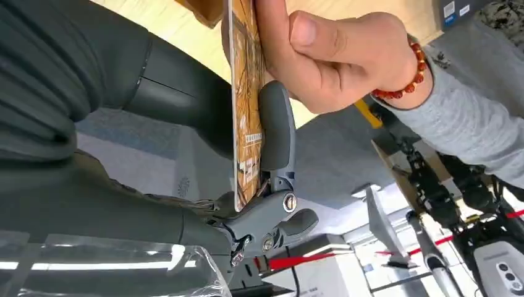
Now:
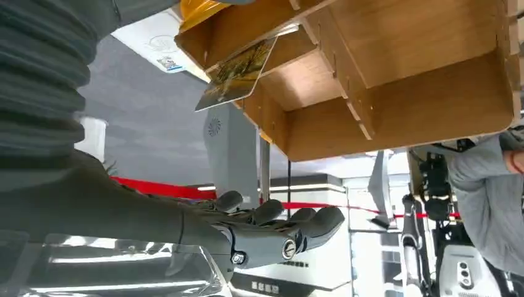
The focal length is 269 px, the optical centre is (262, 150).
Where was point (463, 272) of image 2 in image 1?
[507, 275]
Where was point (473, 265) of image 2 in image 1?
[513, 263]
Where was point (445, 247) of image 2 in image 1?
[473, 253]
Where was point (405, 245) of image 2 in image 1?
[432, 268]
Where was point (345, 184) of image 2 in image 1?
[348, 240]
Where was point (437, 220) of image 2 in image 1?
[450, 228]
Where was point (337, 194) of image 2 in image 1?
[344, 256]
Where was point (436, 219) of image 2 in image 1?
[449, 227]
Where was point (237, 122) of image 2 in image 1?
[207, 173]
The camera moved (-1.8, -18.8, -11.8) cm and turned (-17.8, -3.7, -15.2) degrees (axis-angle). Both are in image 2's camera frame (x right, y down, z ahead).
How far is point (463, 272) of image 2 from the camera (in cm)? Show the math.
In image 1: (507, 275)
Lens distortion: small
Corrected for the turn = (507, 275) rotated by (17.8, 3.7, 15.2) degrees = (479, 244)
Parallax in y = 244 - 272 = -28 px
Pixels from centre = 244 - 150 = 94 px
Depth = (focal length * move down - pixels from centre * move ahead) / parallax = (269 * (-18.8) - 94 * (-11.8)) / (-28) = (-5057.2 - (-1109.2)) / (-28) = -3948 / (-28) = 141.0 cm
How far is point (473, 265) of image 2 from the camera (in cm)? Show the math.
In image 1: (513, 263)
Lens distortion: small
Corrected for the turn = (513, 263) rotated by (17.8, 3.7, 15.2) degrees = (490, 237)
Parallax in y = 237 - 265 = -28 px
Pixels from centre = 237 - 150 = 87 px
Depth = (focal length * move down - pixels from centre * move ahead) / parallax = (269 * (-18.8) - 87 * (-11.8)) / (-28) = (-5057.2 - (-1026.6)) / (-28) = -4030.6 / (-28) = 143.9 cm
